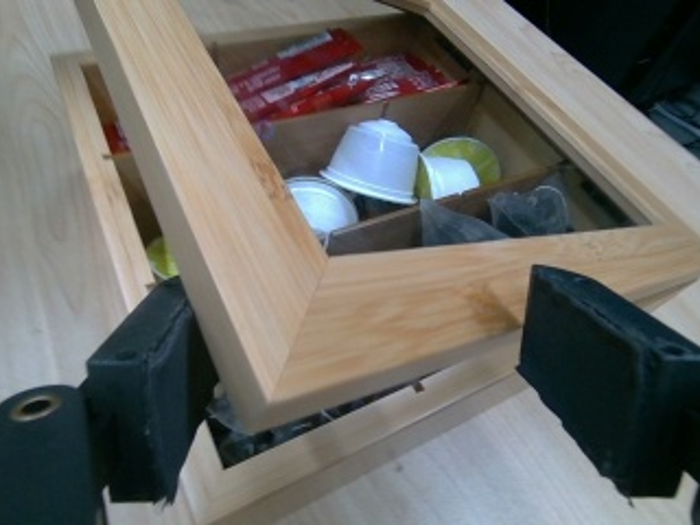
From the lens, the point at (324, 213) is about 22 centimetres away.
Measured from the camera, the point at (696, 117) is 172 centimetres away.
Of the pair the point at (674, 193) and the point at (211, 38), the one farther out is the point at (674, 193).
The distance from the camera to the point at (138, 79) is 12 centimetres.
